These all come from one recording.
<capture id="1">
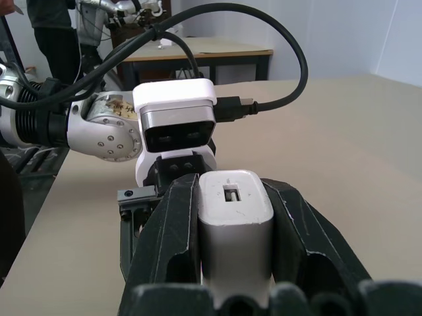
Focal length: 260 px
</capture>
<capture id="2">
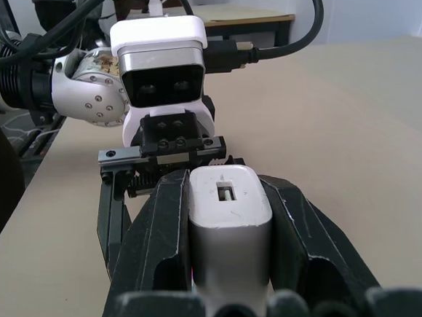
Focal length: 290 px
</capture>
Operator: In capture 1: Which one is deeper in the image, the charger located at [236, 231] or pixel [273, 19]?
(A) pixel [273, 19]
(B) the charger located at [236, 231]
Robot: A
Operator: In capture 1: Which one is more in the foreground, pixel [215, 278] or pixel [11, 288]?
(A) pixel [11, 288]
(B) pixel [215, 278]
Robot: B
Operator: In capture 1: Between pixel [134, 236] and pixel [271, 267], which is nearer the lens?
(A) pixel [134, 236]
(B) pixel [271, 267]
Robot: B
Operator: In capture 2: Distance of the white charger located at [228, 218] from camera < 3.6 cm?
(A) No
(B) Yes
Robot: A
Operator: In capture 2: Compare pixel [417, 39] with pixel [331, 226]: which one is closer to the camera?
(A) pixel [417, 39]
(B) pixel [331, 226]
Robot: B
